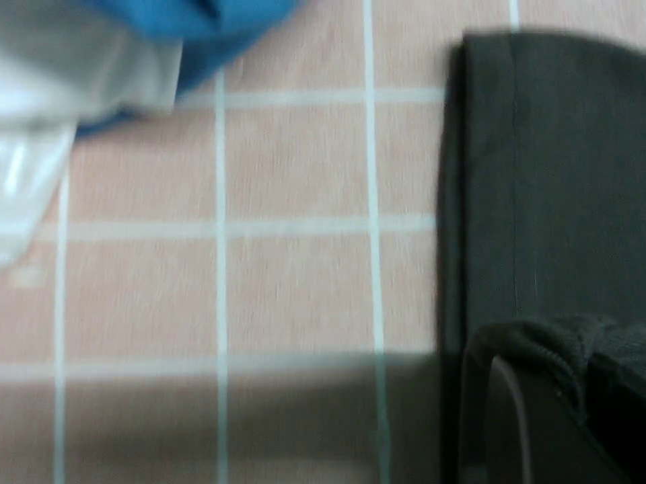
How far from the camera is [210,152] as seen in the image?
18.3 centimetres

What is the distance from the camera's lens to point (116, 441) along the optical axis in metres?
0.173

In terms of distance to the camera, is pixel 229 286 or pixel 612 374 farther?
pixel 229 286

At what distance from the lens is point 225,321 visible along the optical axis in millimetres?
178

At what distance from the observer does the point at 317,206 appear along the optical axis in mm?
182

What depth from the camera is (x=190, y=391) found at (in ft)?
0.575

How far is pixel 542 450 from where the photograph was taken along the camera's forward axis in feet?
0.280

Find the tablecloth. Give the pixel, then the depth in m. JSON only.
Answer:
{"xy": [291, 290], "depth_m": 0.179}

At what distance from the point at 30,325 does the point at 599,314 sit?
16.2 centimetres

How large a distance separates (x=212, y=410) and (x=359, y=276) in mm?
58

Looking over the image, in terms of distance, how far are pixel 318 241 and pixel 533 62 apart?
3.40 inches

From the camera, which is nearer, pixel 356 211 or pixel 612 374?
pixel 612 374

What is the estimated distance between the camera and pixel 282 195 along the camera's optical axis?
0.182 meters

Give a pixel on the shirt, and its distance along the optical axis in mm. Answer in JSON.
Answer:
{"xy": [593, 188], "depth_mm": 182}

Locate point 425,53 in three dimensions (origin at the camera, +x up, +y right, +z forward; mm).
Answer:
(58, 31, 187)

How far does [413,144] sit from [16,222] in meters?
0.119

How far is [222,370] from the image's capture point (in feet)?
0.578

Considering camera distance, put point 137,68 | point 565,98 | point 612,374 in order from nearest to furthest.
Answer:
1. point 612,374
2. point 137,68
3. point 565,98

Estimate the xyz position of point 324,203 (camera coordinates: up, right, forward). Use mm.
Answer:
(12, 1, 182)
